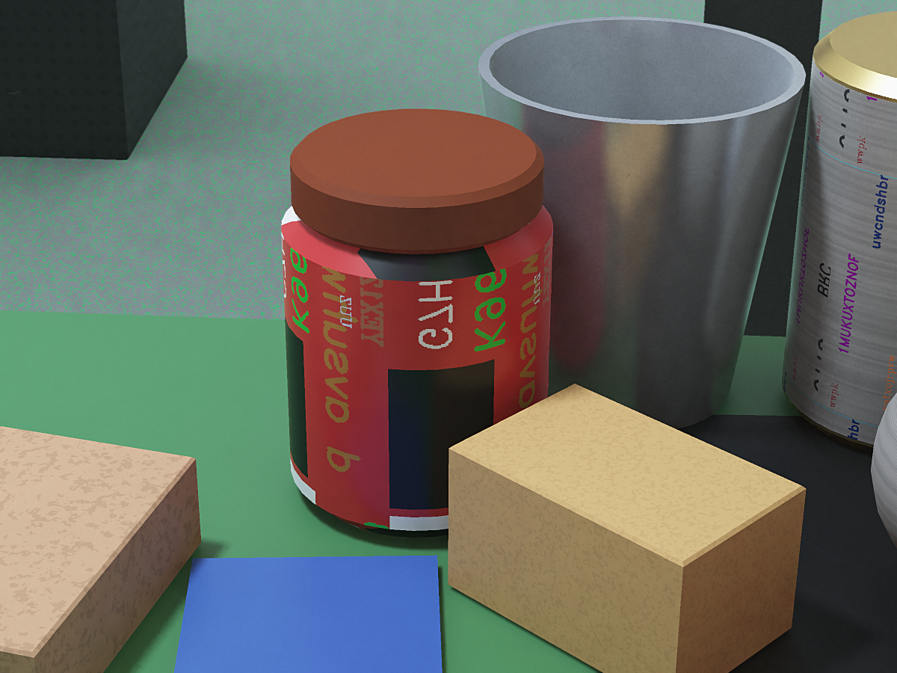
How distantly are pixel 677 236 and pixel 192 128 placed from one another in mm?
2457

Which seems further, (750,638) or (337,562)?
(337,562)

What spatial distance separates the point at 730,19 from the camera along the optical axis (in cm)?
208.1

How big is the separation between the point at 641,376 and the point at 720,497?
0.100 metres

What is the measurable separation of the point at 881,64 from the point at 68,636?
25.4 centimetres

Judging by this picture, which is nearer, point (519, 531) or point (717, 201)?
point (519, 531)

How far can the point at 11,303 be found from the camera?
2.364 m

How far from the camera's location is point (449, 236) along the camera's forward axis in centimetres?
45.5

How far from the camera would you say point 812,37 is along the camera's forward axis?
186.2cm

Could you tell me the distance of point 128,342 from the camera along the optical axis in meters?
0.595

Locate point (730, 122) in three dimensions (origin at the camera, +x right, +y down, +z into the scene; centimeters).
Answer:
(7.3, -5.6, 49.2)

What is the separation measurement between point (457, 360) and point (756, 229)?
0.106m

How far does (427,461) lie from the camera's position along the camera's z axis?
1.574 feet

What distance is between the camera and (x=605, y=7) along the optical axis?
3.462 m

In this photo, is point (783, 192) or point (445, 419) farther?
point (783, 192)

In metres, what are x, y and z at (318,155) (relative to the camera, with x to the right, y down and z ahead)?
(-0.033, -0.045, 0.475)

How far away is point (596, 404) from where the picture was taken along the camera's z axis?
0.476 meters
